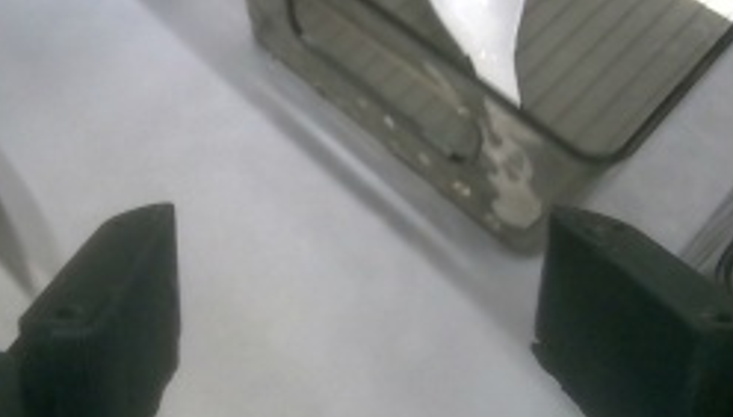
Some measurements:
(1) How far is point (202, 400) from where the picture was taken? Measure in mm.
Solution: 214
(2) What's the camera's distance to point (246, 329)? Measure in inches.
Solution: 8.8
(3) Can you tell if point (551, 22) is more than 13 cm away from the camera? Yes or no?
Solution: Yes
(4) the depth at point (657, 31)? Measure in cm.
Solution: 27.7
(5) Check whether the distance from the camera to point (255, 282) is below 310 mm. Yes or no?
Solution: Yes
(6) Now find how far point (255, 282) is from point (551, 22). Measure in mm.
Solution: 164
